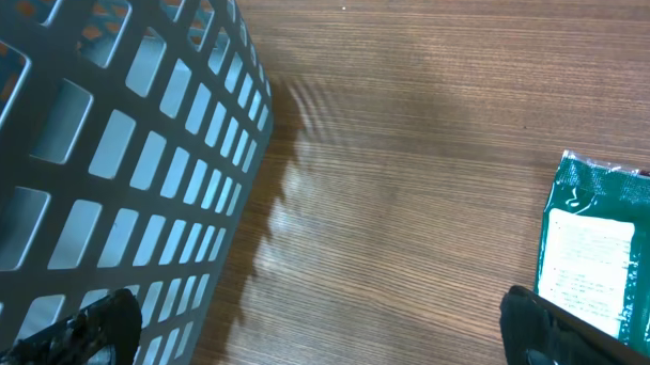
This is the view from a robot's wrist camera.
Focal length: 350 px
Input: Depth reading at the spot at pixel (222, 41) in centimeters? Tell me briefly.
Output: Roughly 20.3 cm from the viewpoint.
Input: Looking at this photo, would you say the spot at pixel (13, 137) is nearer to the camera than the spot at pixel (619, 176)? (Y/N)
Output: Y.
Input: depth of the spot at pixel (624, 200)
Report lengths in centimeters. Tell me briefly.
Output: I'd estimate 25.3 cm.
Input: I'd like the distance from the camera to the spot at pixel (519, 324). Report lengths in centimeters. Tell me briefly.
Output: Roughly 8.3 cm from the viewpoint.
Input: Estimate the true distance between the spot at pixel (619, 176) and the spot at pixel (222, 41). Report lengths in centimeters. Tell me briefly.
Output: Just about 29.6 cm.
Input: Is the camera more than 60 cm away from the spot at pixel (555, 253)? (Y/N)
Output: N.
